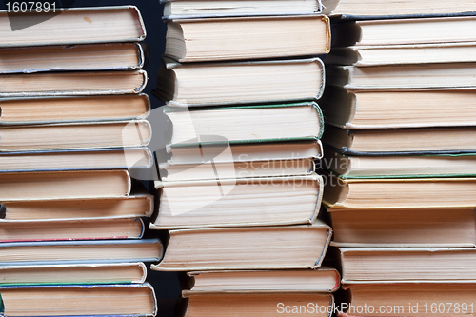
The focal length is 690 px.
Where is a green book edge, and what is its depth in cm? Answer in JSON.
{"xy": [253, 107], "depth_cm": 53.7}
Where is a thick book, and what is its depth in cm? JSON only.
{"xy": [247, 248], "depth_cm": 55.7}
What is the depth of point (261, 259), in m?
0.559
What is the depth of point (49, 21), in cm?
52.3
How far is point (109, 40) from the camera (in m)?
0.526
